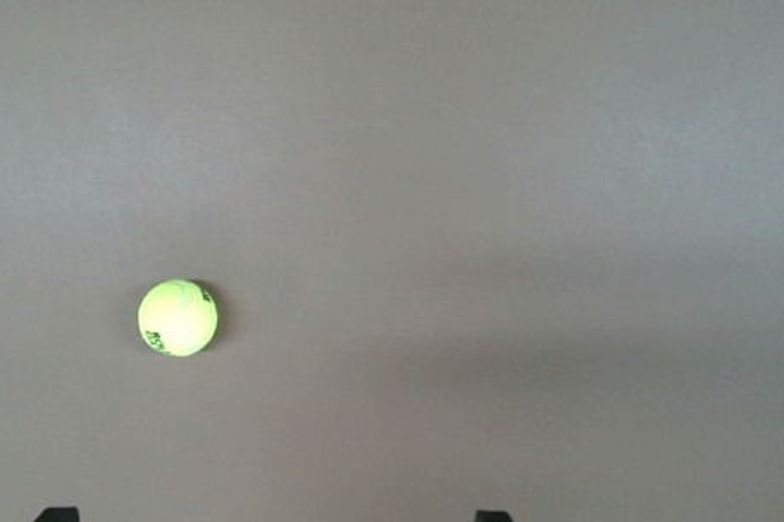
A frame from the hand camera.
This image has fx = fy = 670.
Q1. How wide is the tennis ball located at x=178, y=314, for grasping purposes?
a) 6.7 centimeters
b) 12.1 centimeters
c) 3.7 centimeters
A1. a

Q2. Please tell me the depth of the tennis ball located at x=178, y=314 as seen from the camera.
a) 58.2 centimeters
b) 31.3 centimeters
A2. a

